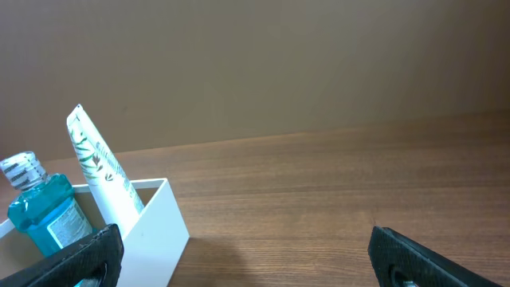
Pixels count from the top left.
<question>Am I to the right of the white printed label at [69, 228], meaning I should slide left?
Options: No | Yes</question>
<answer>Yes</answer>
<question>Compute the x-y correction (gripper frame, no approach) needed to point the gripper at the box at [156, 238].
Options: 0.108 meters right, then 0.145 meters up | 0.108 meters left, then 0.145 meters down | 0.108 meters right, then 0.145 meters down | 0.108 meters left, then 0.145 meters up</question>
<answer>0.108 meters left, then 0.145 meters down</answer>
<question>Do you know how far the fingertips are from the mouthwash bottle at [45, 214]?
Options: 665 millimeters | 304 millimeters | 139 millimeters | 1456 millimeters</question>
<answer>304 millimeters</answer>
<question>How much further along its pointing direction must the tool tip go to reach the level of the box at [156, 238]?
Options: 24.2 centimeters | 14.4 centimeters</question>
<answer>14.4 centimeters</answer>
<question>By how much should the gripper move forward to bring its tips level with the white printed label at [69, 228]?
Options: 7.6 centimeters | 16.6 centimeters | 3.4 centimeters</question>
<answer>16.6 centimeters</answer>
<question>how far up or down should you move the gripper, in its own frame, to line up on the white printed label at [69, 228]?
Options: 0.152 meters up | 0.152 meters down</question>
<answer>0.152 meters down</answer>
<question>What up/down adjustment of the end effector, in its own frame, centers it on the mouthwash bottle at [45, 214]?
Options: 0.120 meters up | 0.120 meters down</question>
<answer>0.120 meters down</answer>
